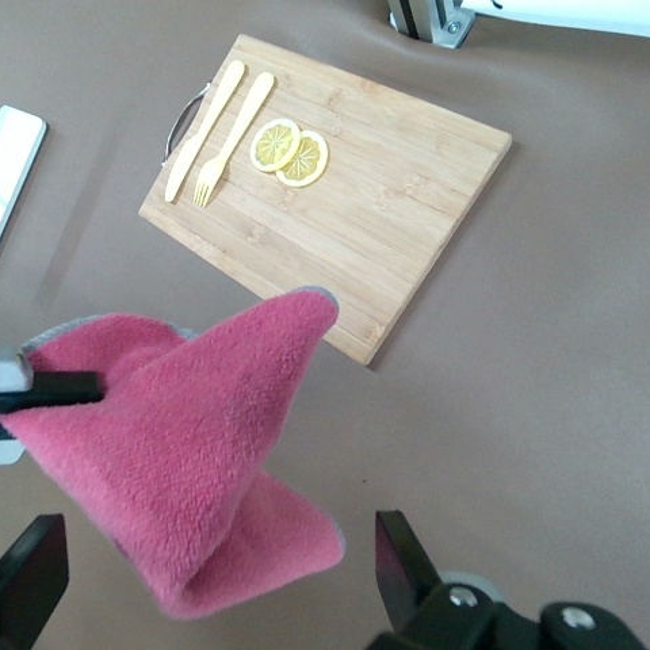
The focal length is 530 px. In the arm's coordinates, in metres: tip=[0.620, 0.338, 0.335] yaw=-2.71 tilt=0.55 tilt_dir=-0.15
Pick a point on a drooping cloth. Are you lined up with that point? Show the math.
Drooping cloth: pixel (188, 461)
Where the gripper would land: (300, 492)
Gap right in the image: about -0.021 m
Gap up in the image: about 0.016 m
Image right, in the arm's axes = (cos(yaw), sin(yaw)) = (cos(-2.71), sin(-2.71)) = (-0.908, -0.418)
Image up, in the arm's axes = (-sin(yaw), cos(yaw)) = (0.418, -0.908)
Move = gap right * image right + gap up * image up = -0.021 * (-0.908, -0.418) + 0.016 * (0.418, -0.908) = (0.026, -0.006) m
New position = tip + move = (0.620, 0.338) + (0.026, -0.006) = (0.646, 0.332) m
Distance to move = sqrt(0.026^2 + (-0.006)^2) = 0.027 m
Lined up (within 0.02 m)? 0.027 >= 0.02, so no
